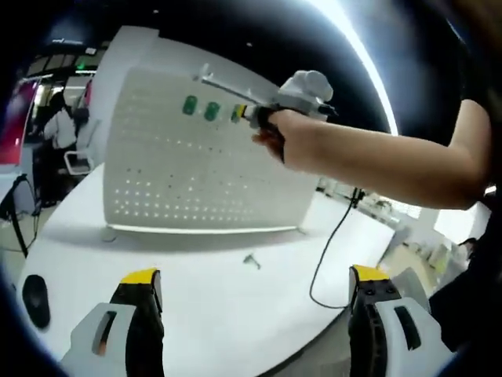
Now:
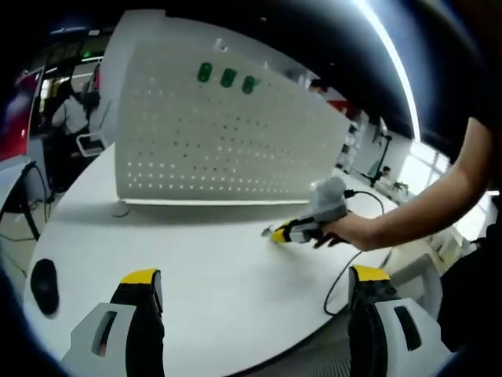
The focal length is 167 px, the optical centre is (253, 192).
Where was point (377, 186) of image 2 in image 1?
[360, 206]
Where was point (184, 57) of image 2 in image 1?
[171, 89]
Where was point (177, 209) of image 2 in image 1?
[163, 237]
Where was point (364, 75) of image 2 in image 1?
[344, 98]
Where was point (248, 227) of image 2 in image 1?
[232, 253]
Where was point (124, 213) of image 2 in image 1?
[112, 238]
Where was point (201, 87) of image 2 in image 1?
[186, 119]
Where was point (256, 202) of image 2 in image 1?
[239, 230]
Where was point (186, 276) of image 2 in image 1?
[173, 300]
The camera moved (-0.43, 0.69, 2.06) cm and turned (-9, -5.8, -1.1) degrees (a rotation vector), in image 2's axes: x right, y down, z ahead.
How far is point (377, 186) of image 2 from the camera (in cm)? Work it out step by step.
Match in image 1: (360, 206)
Lens distortion: too large to triangulate
Depth by eye ≈ 279.3 cm
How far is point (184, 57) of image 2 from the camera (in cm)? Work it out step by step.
Match in image 1: (171, 89)
Lens distortion: too large to triangulate
Depth by eye ≈ 23.0 cm
